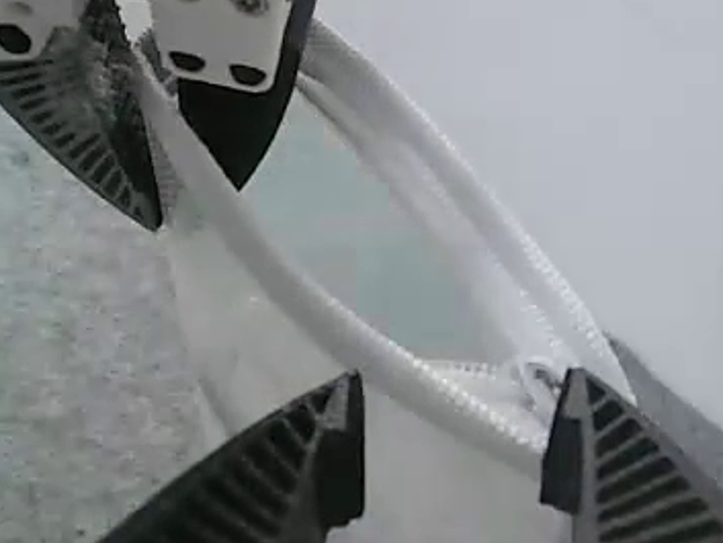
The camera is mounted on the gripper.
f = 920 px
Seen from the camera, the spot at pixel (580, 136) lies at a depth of 50.9 cm.
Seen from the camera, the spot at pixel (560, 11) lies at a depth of 50.1 cm.
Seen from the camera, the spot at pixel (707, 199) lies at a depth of 46.1 cm.
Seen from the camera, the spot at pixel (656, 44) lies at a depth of 46.2 cm.
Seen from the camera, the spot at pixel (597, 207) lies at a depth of 51.2 cm.
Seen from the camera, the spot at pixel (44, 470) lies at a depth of 34.1 cm.
